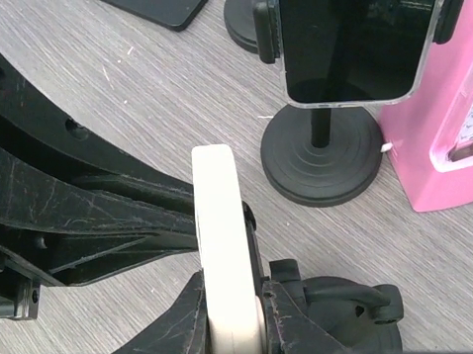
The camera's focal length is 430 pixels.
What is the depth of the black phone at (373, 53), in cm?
21.5
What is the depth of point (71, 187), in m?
0.151
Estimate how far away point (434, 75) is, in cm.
28.4
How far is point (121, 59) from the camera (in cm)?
47.7
